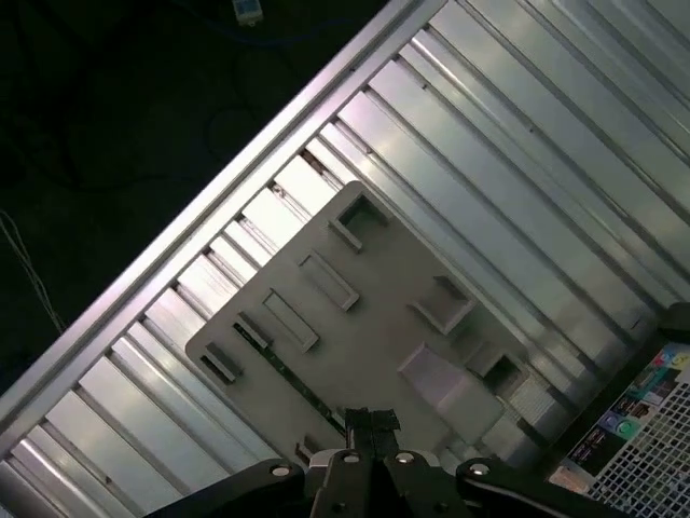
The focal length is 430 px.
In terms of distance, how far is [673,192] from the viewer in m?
0.379

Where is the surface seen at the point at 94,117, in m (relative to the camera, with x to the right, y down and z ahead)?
(-0.684, -0.401, 1.152)

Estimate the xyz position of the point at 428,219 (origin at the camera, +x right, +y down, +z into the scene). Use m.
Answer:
(0.073, -0.039, 0.373)

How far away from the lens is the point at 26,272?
1141 millimetres

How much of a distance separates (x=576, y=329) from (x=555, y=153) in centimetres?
15.7

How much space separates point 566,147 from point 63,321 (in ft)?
4.087

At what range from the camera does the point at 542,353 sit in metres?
0.372

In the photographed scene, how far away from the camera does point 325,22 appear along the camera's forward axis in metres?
1.187

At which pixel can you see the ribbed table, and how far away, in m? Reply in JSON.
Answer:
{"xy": [519, 162], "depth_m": 0.377}

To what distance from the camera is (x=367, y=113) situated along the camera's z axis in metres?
0.374

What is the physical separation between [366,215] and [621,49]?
0.915ft

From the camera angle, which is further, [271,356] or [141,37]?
[141,37]

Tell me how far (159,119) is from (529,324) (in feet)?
3.699

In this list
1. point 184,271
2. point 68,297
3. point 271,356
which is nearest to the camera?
point 271,356

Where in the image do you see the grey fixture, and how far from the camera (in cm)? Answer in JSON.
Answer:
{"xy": [376, 324], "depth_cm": 36.0}

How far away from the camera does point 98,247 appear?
114.5cm

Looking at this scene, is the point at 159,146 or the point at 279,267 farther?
the point at 159,146

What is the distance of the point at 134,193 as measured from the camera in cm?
115.1

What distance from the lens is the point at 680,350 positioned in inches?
13.38
